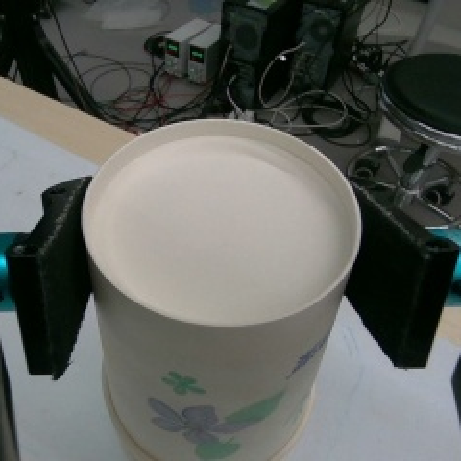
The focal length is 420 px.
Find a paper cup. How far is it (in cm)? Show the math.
Pixel: (221, 223)
Endpoints: (95, 291), (342, 291)
Apparent span = 342 − 95 = 247 px
Actual span ≈ 4.9 cm
Distance from the camera = focal length × actual span ÷ apparent span = 420 × 4.9 ÷ 247 = 8.3 cm
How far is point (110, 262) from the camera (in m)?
0.084
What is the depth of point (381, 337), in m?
0.087
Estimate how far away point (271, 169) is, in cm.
9.8
